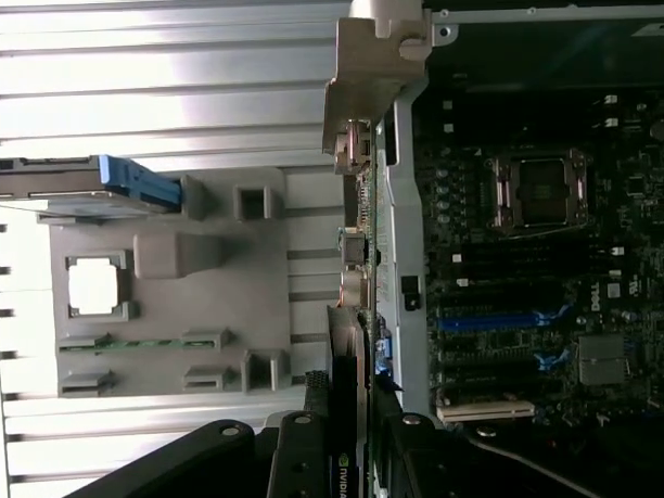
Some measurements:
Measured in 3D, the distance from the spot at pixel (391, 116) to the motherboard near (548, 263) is 23.4 cm.
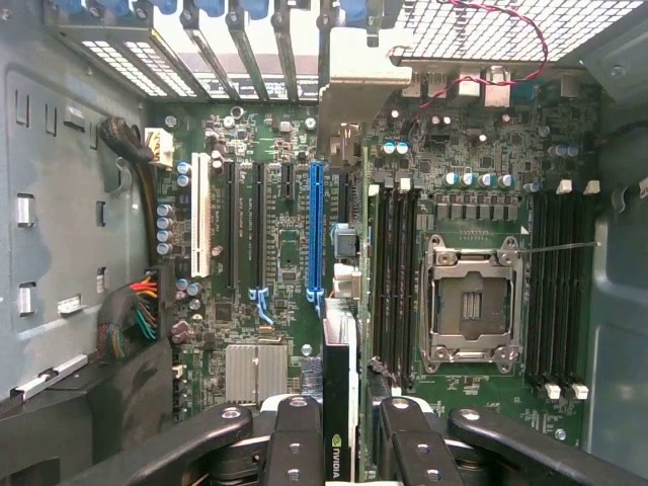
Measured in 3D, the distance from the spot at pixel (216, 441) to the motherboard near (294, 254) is 20.3 cm.
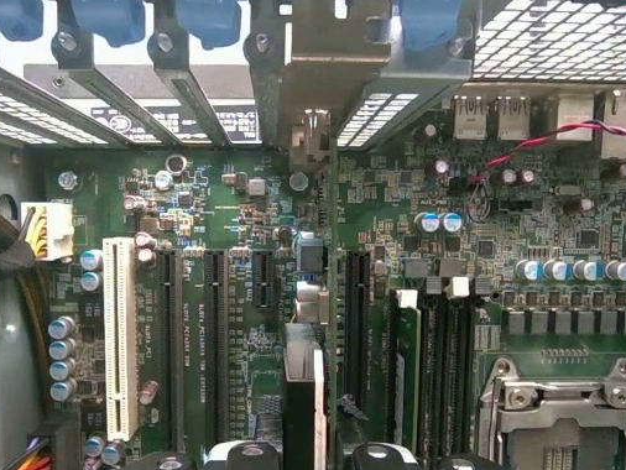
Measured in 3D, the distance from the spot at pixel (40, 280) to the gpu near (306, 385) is 14.0 cm.
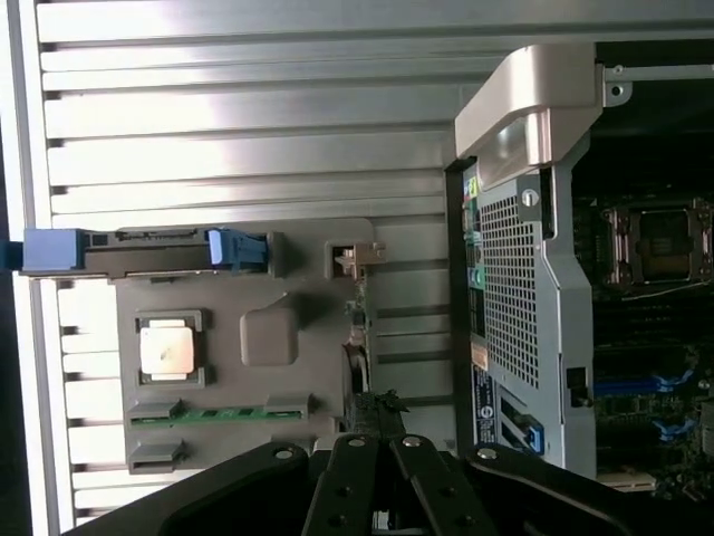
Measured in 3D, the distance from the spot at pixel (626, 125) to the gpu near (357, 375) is 28.3 cm.
